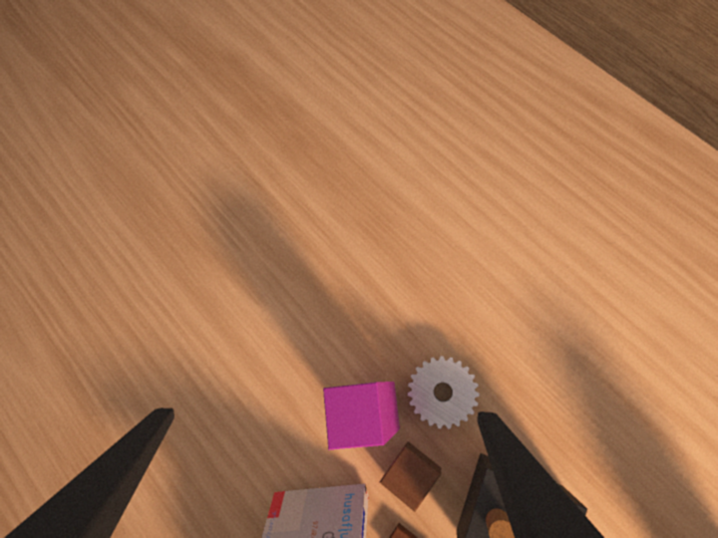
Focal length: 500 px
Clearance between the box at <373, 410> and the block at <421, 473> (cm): 1.1 cm
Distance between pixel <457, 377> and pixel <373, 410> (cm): 10.5 cm
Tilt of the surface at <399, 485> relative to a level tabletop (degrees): 0 deg
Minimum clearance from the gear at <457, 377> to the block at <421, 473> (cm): 2.2 cm
